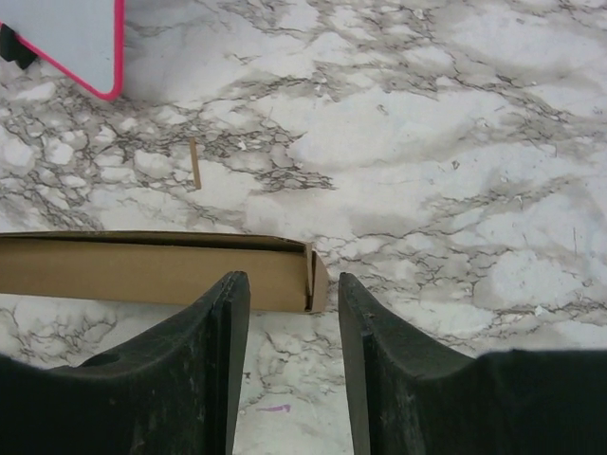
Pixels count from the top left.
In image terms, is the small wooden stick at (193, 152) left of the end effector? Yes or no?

yes

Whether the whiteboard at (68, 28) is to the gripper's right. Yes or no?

no

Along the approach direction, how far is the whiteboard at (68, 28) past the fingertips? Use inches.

about 10.3in

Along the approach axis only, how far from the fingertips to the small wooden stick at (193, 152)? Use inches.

about 8.3in

